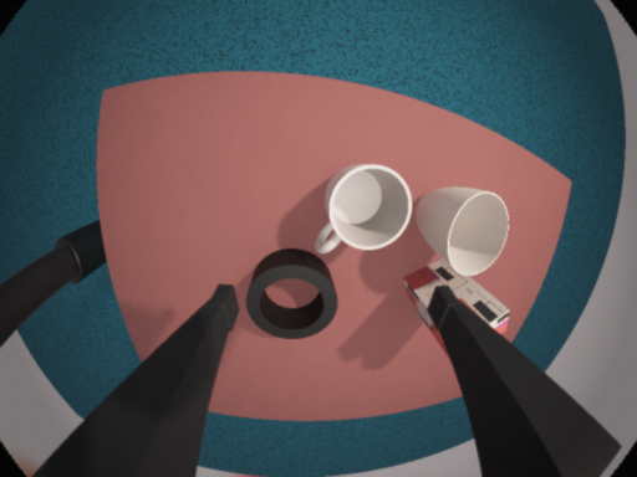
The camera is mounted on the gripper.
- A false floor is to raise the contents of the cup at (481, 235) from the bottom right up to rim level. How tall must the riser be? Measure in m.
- 0.090 m
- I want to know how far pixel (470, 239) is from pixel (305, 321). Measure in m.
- 0.243 m
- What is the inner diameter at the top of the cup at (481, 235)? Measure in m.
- 0.090 m
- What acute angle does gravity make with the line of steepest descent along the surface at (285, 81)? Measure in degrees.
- 89 degrees
